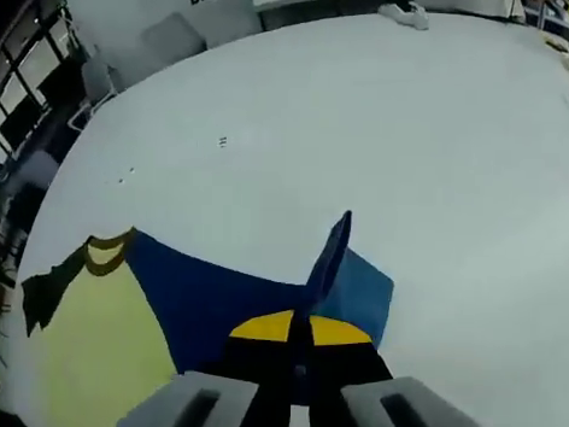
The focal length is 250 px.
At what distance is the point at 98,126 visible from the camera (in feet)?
2.215

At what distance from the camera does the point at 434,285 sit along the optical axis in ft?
0.648

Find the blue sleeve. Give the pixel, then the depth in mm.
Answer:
(245,288), 242 mm

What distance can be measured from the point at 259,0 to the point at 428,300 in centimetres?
191.3

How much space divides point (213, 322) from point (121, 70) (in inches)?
101.92

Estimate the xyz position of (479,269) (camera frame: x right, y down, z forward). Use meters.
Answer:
(0.186, 0.058, 0.189)

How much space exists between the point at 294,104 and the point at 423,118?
209 millimetres

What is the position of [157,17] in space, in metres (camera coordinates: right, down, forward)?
(-1.197, -1.757, 1.589)

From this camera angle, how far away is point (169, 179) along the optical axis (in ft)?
1.230

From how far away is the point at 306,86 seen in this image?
42.2cm

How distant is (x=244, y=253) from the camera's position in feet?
0.881

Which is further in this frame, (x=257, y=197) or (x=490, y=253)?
(x=257, y=197)

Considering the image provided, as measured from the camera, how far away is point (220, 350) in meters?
0.213

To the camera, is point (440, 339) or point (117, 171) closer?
point (440, 339)

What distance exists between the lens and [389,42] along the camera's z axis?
1.554ft

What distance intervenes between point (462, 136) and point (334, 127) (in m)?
0.186

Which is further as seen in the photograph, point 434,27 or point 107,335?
point 434,27

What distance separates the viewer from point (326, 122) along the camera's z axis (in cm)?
35.2
